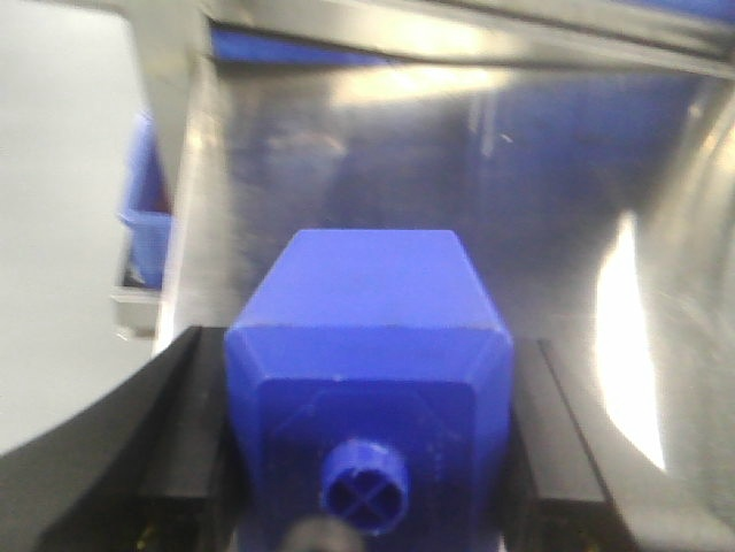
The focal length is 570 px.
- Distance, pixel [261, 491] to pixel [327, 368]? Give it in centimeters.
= 2.3
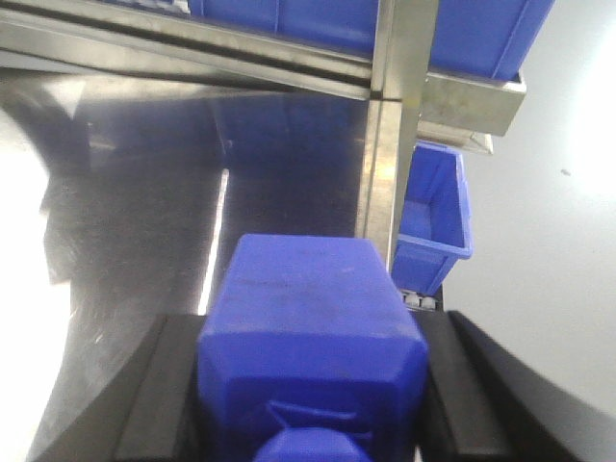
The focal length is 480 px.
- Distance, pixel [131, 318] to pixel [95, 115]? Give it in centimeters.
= 30.4
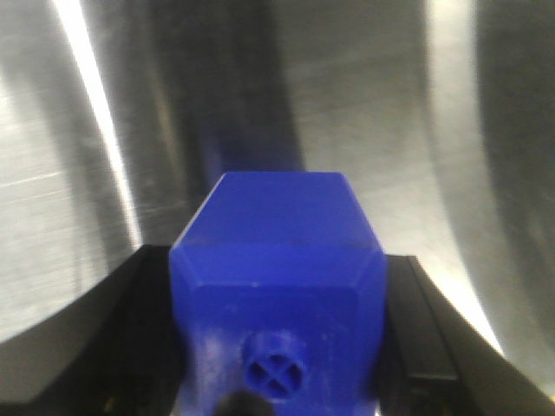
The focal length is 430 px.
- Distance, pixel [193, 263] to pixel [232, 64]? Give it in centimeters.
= 12.5
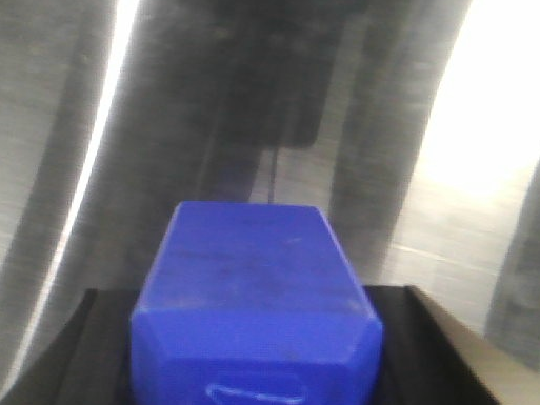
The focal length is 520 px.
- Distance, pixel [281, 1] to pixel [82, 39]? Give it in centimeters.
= 8.7
